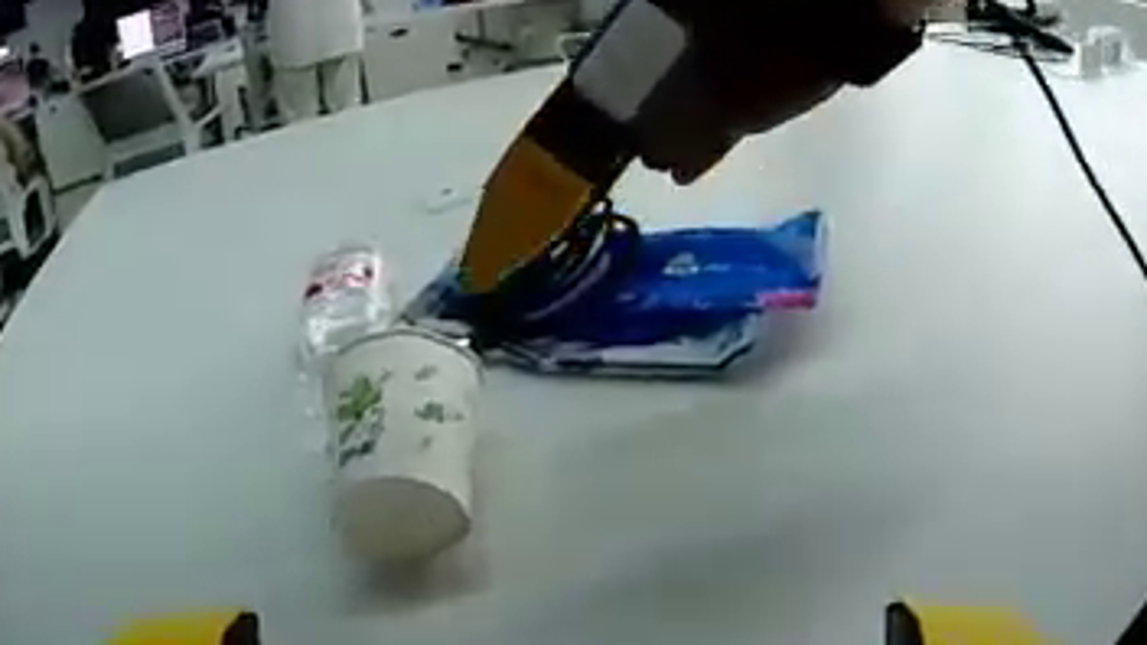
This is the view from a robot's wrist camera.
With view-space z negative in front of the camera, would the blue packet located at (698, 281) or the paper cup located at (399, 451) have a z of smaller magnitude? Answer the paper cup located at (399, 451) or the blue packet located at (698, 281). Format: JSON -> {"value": "the paper cup"}
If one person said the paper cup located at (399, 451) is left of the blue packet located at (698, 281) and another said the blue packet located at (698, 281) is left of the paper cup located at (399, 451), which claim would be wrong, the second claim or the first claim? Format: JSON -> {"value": "the second claim"}
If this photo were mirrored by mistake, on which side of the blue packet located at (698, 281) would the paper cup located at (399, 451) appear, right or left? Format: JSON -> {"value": "right"}
